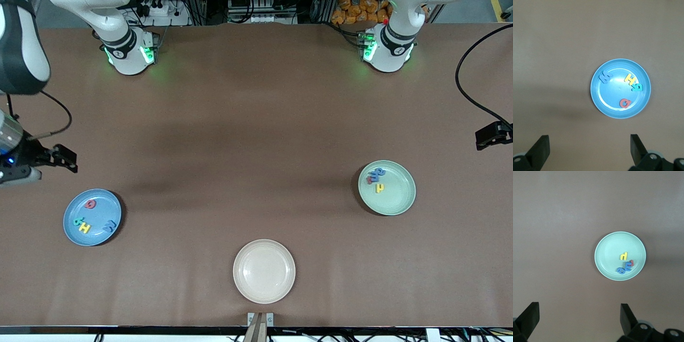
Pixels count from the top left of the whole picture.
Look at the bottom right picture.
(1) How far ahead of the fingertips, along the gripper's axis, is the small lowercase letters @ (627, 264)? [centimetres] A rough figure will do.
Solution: The axial distance from the jaws to the small lowercase letters @ (627, 264) is 39 centimetres.
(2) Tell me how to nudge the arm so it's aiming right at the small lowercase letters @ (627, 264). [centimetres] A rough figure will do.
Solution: Aiming the tool tip at the small lowercase letters @ (627, 264) without moving forward requires 16 centimetres to the right and 0 centimetres up.
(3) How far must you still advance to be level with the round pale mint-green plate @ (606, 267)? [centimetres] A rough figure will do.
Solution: Counting only the direction the gripper points, the round pale mint-green plate @ (606, 267) is ahead of the jaw tips by 42 centimetres.
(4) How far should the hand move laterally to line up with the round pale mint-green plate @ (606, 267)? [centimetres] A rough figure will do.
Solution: Lining my fingers up with the round pale mint-green plate @ (606, 267) takes a sideways move of 8 centimetres to the right.
